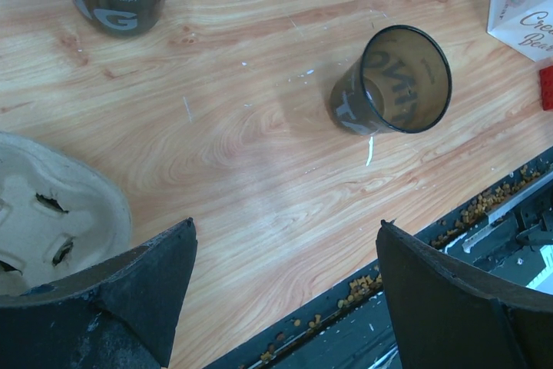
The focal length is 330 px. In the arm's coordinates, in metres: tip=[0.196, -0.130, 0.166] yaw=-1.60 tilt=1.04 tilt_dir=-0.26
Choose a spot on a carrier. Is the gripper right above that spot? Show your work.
Carrier: pixel (27, 207)
Going straight down, the gripper lands at: (219, 222)
Offset right in the picture ≈ -0.130 m
Offset up in the picture ≈ 0.007 m
Picture right, in the arm's axes = (cos(yaw), sin(yaw)) = (cos(-1.60), sin(-1.60)) = (-0.029, -1.000)
Picture up, in the arm's axes = (-sin(yaw), cos(yaw)) = (1.000, -0.029)
Move = offset right × picture right + offset up × picture up = -0.130 × (-0.029, -1.000) + 0.007 × (1.000, -0.029) = (0.011, 0.130) m
Target = tip + move = (0.196, -0.130) + (0.011, 0.130) = (0.207, 0.000) m
Length of the move = √(0.011² + 0.130²) = 0.130 m
Lined up (within 0.02 m)? 0.130 ≥ 0.02, so no
